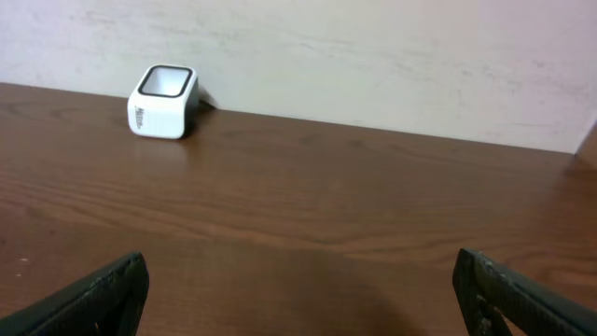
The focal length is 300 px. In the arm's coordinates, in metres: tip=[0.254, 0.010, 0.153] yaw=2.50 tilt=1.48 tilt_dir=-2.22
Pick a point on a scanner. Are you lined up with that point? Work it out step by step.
Scanner: at (163, 101)
Spot straight below the gripper: below the image
Error right in the image ≈ -0.194 m
Error up in the image ≈ 0.375 m
Image right, in the arm's axes = (cos(yaw), sin(yaw)) = (cos(2.50), sin(2.50)) = (-0.801, 0.598)
Image up, in the arm's axes = (-sin(yaw), cos(yaw)) = (-0.598, -0.801)
Move = error right * image right + error up * image up = -0.194 * (-0.801, 0.598) + 0.375 * (-0.598, -0.801) = (-0.069, -0.416) m
New position = tip + move = (0.254, 0.010) + (-0.069, -0.416) = (0.185, -0.406) m
Length of the move = sqrt((-0.069)^2 + (-0.416)^2) = 0.422 m
Lined up (within 0.02 m)? 0.422 >= 0.02, so no
